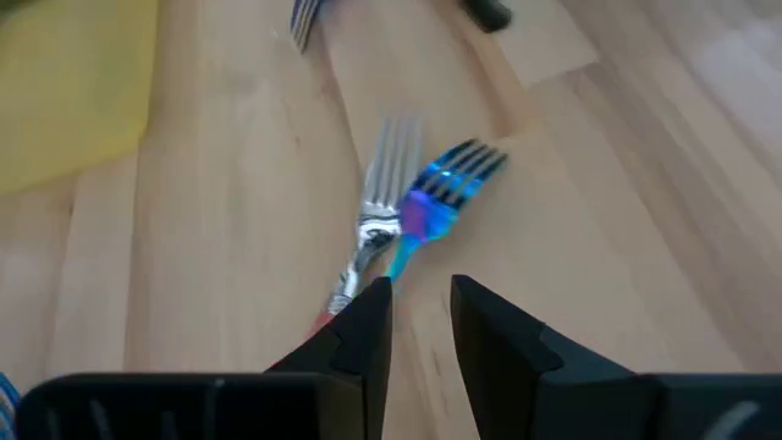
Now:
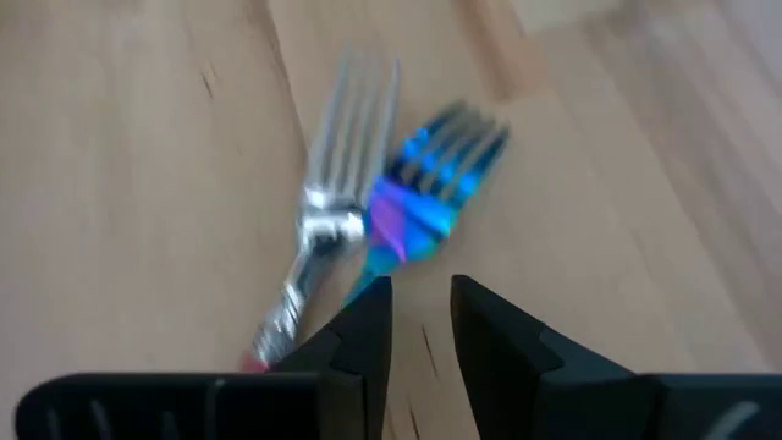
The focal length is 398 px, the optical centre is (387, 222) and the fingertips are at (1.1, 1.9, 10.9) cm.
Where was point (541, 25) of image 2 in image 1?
[535, 80]
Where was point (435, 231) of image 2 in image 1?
[448, 220]
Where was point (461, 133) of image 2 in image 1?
[468, 159]
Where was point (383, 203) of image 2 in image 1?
[411, 205]
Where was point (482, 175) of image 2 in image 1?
[481, 183]
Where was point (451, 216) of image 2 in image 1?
[458, 210]
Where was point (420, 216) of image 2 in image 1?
[437, 211]
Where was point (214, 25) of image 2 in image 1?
[301, 97]
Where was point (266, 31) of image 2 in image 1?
[335, 98]
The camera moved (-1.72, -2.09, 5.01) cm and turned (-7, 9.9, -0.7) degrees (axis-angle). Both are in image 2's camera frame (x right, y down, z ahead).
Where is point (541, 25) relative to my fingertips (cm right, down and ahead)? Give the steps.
Match in image 1: (535, 80)
Lens distortion: small
With the camera's turn undone = (535, 80) rotated by (7, -9.9, 0.7) degrees = (468, 32)
Parallax in x = 468 - 541 = -73 px
Pixels from centre = 468 - 387 = 81 px
Depth = (focal length × move right - pixels from centre × move ahead) / parallax = (398 × (-1.72) - 81 × 5.01) / (-73) = (-684.56 - 405.81) / (-73) = -1090.37 / (-73) = 14.9 cm
Right of the camera = (x - centre x) × depth / focal length = (541 - 387) × 14.9 / 398 = 5.8 cm
Down from the camera = (y - centre y) × depth / focal length = (25 - 222) × 14.9 / 398 = -7.4 cm
Offset = (right, down, depth) - fingertips = (5.8, -7.4, 14.9) - (1.1, 1.9, 10.9) = (4.7, -9.3, 4.0) cm
If I closed now, would that point be between the fingertips? no
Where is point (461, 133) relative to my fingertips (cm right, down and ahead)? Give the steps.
Match in image 1: (468, 159)
Lens distortion: small
With the camera's turn undone = (468, 159) rotated by (7, -9.9, 0.7) degrees = (400, 110)
Parallax in x = 400 - 461 = -61 px
Pixels from centre = 400 - 387 = 13 px
Depth = (focal length × move right - pixels from centre × move ahead) / parallax = (398 × (-1.72) - 13 × 5.01) / (-61) = (-684.56 - 65.13) / (-61) = -749.69 / (-61) = 12.3 cm
Right of the camera = (x - centre x) × depth / focal length = (461 - 387) × 12.3 / 398 = 2.3 cm
Down from the camera = (y - centre y) × depth / focal length = (133 - 222) × 12.3 / 398 = -2.8 cm
Offset = (right, down, depth) - fingertips = (2.3, -2.8, 12.3) - (1.1, 1.9, 10.9) = (1.2, -4.7, 1.4) cm
If I closed now, would that point be between the fingertips? no
